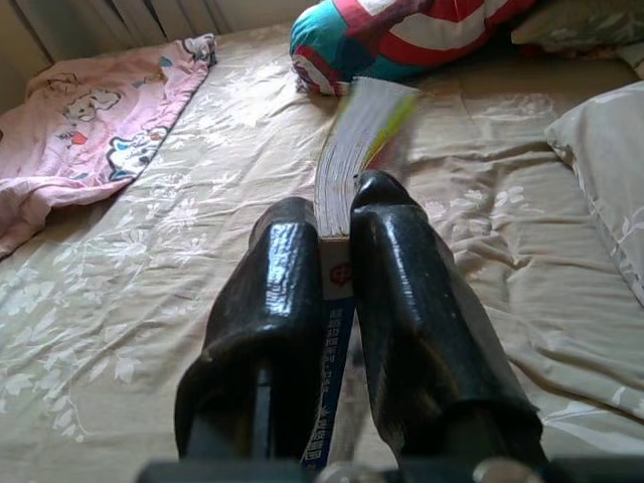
What distance is the spot at (284, 122) from the camera at? I need it in m.

0.892

When you look at this picture and think about how far things are from the camera, which would you say is nearer, the spot at (127, 393) or the spot at (258, 81)?

spot at (127, 393)

In this picture, how far from the camera is the spot at (304, 48)? I need it in m.

0.854

How far back from the lens is the spot at (312, 108)? I need it in m.

0.905

